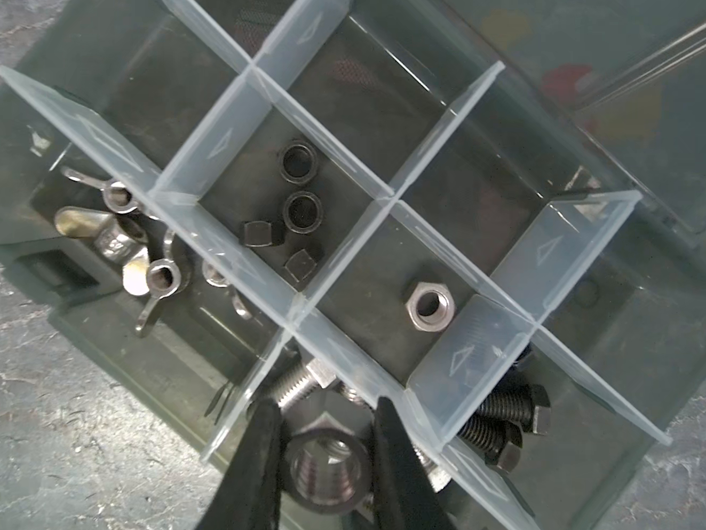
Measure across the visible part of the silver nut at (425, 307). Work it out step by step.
Physical size ≈ 2.5 cm
Edges: (405, 307), (454, 307)
Apparent size = 454 - 405 = 49 px
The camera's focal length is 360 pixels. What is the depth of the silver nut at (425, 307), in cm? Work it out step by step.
Distance from the camera = focal length · physical size / apparent size = 360 · 2.5 / 49 = 18.4 cm
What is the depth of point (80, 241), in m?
0.185
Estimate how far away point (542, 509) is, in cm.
16.7
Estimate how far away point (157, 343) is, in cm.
17.9
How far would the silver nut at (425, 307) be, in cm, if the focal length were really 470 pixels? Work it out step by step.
Distance from the camera = focal length · physical size / apparent size = 470 · 2.5 / 49 = 24.0 cm
